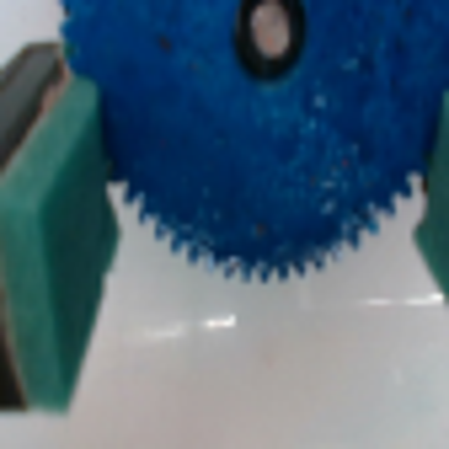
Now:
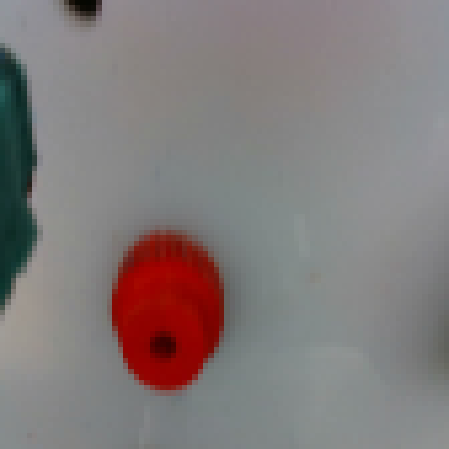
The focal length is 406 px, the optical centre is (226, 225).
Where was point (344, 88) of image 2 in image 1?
out of view
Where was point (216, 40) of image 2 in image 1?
out of view
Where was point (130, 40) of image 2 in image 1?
out of view
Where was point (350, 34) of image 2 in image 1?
out of view
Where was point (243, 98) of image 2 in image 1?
out of view
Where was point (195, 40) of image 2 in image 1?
out of view
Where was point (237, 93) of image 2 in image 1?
out of view
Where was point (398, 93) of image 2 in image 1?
out of view
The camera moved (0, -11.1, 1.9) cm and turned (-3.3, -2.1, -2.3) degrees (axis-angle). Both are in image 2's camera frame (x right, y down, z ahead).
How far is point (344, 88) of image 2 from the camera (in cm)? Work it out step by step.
In image 1: out of view, so can't triangulate
Estimated depth ≈ 22.2 cm
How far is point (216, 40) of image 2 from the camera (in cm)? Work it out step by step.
In image 1: out of view, so can't triangulate
Estimated depth ≈ 21.7 cm
